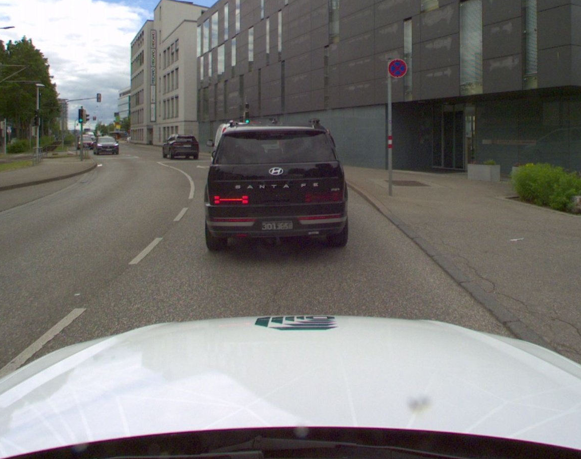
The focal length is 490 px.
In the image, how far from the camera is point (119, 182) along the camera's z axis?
55.9 feet

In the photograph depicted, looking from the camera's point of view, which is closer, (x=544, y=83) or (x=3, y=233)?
(x=3, y=233)

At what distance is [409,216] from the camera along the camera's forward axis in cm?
866

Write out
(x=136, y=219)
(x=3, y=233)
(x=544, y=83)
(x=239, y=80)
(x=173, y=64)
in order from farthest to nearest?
(x=173, y=64)
(x=239, y=80)
(x=544, y=83)
(x=136, y=219)
(x=3, y=233)

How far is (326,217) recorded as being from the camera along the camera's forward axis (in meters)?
5.97

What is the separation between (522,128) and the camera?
17.4 meters

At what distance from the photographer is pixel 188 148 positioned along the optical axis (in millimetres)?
30645

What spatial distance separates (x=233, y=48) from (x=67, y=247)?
3350cm

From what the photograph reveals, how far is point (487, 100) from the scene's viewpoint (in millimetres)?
18558

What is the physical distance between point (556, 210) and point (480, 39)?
7.91m

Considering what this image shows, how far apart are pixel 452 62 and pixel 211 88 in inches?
1216

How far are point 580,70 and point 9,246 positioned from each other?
1364 cm

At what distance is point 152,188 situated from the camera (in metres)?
14.7

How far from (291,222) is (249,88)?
30.2 m

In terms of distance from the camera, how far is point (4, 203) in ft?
39.7

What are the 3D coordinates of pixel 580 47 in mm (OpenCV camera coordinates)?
(7706, -4729, 12280)

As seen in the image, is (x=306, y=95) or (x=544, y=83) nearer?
(x=544, y=83)

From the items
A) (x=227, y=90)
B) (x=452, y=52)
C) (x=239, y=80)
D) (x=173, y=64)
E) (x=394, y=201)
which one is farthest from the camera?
(x=173, y=64)

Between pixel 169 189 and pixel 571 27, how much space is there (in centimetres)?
1187

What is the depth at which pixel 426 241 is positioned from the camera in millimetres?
6793

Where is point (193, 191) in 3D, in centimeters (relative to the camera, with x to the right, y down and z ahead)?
(-265, -103, 1339)

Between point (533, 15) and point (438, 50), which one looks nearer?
point (533, 15)

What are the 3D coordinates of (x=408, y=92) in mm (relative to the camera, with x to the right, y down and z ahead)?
(4672, -5323, 18649)
